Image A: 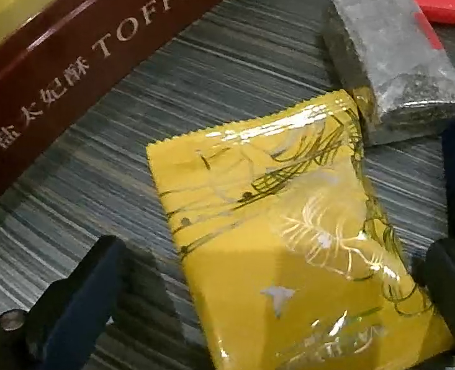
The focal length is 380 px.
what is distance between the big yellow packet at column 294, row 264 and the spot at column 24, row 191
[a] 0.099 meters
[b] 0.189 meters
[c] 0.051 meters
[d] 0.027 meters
[a]
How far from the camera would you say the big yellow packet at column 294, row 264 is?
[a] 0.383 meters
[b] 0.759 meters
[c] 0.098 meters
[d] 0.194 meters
[c]
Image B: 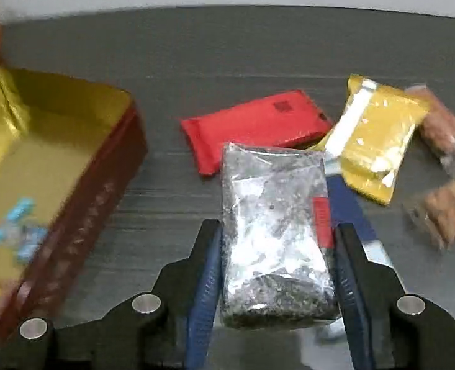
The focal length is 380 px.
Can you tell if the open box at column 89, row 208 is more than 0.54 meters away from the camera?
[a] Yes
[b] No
[b]
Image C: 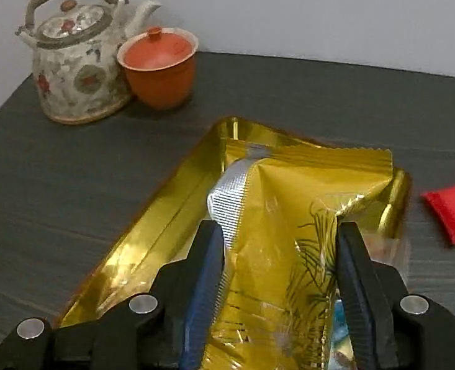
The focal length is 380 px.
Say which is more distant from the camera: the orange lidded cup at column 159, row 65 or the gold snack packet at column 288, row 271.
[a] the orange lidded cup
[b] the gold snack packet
[a]
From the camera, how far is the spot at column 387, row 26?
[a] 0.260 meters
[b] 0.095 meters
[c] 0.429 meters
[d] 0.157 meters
[c]
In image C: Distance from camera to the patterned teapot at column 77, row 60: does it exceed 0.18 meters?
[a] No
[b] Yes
[b]
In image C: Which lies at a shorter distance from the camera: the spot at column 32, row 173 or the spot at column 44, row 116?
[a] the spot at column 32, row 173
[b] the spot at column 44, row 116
[a]
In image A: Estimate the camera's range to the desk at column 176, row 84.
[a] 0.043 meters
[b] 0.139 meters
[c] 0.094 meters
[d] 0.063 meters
[b]
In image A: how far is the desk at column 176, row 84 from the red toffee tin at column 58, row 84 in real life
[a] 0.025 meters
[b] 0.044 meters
[b]
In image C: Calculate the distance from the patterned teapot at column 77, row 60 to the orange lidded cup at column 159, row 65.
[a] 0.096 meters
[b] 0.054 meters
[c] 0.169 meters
[a]
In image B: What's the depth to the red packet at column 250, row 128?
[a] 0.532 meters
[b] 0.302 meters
[b]
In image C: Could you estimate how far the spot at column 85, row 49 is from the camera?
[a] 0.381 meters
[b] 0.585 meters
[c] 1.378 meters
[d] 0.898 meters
[a]
